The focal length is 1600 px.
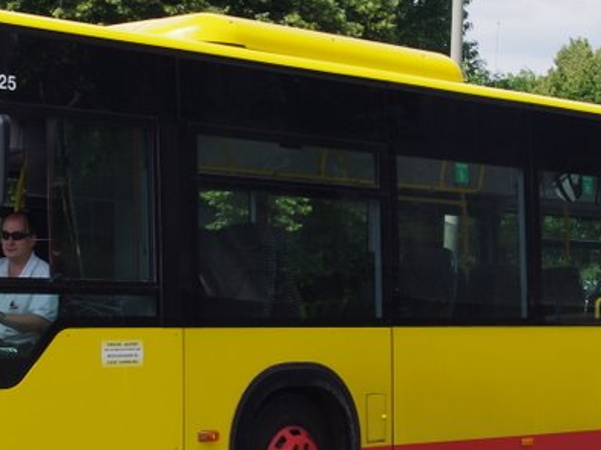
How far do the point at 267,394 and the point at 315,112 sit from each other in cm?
182

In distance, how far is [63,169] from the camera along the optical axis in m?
8.51

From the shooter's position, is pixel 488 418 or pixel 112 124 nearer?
pixel 112 124

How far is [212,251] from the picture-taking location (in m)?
9.27

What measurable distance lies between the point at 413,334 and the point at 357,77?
1.73 m

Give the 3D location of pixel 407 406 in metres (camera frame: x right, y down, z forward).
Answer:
(0.70, 1.19, 10.50)

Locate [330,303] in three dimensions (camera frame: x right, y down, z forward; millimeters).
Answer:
(187, 495, 10020)

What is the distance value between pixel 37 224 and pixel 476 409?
4.04 meters

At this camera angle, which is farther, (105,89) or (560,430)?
(560,430)

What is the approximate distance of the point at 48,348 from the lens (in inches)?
326

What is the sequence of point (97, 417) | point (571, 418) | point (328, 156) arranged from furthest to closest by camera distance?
point (571, 418), point (328, 156), point (97, 417)

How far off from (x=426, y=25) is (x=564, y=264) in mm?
35989

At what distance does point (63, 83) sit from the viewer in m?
8.58

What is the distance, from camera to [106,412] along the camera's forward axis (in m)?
8.55

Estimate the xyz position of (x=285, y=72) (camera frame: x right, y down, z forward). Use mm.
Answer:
(-91, -942, 9950)

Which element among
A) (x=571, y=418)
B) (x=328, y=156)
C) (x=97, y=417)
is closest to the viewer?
(x=97, y=417)

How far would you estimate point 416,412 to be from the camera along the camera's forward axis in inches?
417

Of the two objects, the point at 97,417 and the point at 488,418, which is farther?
the point at 488,418

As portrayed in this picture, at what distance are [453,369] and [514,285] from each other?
958 mm

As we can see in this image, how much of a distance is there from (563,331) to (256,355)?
10.8ft

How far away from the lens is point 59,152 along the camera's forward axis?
8494mm

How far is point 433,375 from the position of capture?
35.2ft

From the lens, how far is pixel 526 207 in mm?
11658
